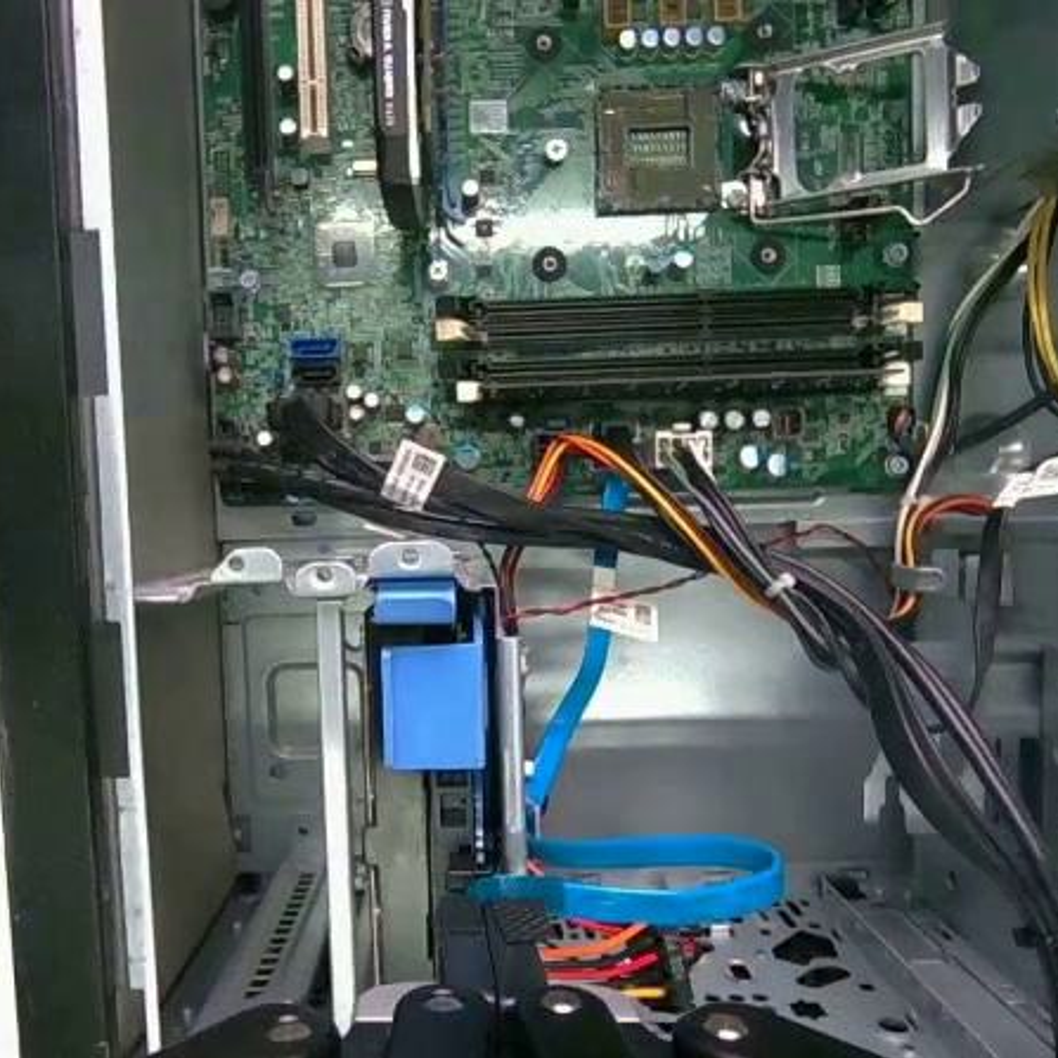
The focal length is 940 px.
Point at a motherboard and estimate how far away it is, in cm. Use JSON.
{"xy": [486, 242], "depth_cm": 32.9}
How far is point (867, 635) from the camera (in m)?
0.263
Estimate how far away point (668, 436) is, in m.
0.308
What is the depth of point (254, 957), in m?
0.277
